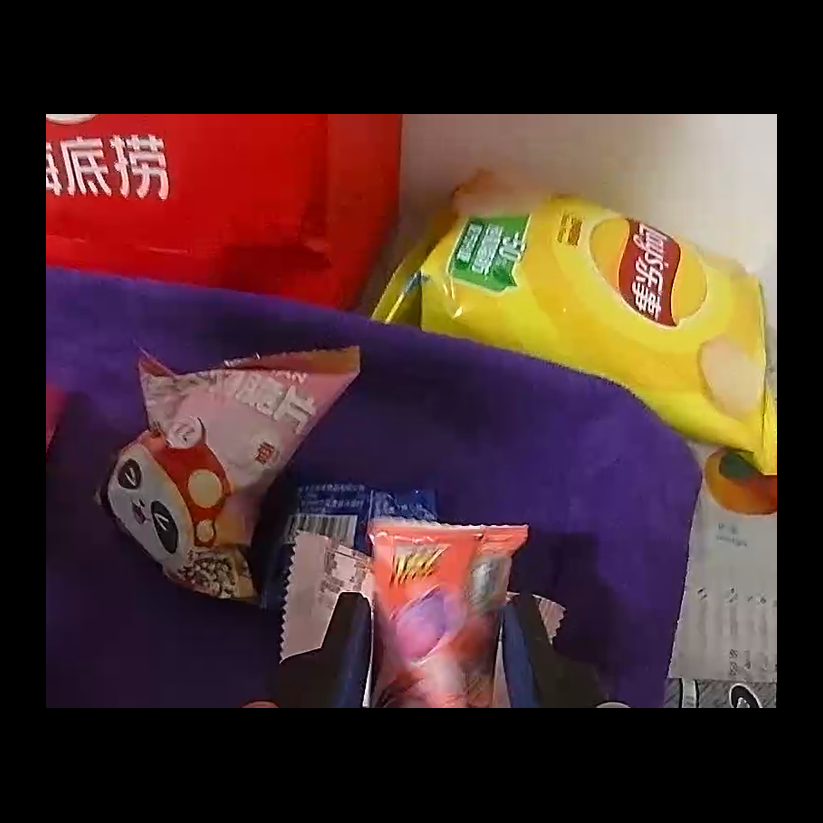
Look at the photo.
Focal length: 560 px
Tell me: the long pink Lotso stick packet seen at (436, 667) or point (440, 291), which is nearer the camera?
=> The long pink Lotso stick packet seen at (436, 667).
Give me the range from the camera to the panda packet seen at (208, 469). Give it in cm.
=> 14.9 cm.
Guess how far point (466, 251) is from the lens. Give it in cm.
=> 22.3 cm.
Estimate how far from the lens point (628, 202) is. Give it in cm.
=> 26.7 cm.
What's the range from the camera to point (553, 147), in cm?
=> 25.5 cm.
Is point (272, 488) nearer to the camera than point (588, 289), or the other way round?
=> Point (272, 488).
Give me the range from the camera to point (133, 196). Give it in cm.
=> 19.5 cm.
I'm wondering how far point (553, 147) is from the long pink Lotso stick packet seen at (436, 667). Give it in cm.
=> 25.2 cm.
